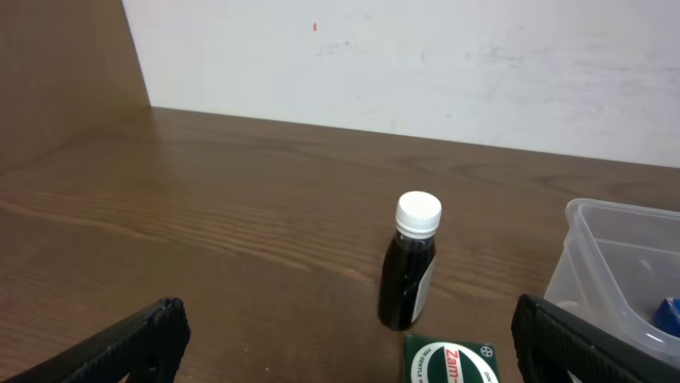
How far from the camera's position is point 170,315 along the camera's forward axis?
87 mm

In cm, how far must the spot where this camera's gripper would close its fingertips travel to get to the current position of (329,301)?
21.7

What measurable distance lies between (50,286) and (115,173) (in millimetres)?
212

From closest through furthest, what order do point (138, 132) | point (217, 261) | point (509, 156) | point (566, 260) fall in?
point (566, 260) < point (217, 261) < point (509, 156) < point (138, 132)

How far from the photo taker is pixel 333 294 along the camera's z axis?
12.19 inches

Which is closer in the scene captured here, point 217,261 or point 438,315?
point 438,315

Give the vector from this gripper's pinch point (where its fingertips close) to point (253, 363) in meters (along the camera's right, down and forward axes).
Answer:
(-0.065, 0.092, 0.158)

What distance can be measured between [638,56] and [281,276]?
55.0 centimetres

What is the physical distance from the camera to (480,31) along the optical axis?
0.498m

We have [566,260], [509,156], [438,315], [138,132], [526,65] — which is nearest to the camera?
[566,260]

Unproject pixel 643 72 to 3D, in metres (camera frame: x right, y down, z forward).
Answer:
(0.417, -0.166, 0.475)

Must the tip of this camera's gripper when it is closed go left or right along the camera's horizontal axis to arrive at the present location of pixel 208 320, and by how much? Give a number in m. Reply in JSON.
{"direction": "left", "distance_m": 0.110}

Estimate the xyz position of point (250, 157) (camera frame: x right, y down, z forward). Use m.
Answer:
(-0.142, -0.053, 0.528)

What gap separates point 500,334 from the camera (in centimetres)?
8.9

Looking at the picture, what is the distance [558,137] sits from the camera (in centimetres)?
54.8

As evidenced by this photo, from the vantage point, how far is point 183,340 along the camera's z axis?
95 millimetres

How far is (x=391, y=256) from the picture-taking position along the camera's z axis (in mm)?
253

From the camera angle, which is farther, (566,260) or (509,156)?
(509,156)

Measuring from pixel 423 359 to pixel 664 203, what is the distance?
0.437 metres

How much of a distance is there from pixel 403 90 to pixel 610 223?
37.9 cm

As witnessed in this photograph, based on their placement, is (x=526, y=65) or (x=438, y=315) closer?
(x=438, y=315)

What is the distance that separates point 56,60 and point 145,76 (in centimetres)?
16.3

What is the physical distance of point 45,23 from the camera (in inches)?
19.83

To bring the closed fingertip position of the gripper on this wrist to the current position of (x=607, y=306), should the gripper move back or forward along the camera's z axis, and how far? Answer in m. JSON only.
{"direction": "forward", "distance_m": 0.093}

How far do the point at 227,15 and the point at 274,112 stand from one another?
17.6cm

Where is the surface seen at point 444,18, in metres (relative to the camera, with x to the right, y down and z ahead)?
(0.148, -0.254, 0.500)

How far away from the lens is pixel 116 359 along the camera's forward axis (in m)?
0.068
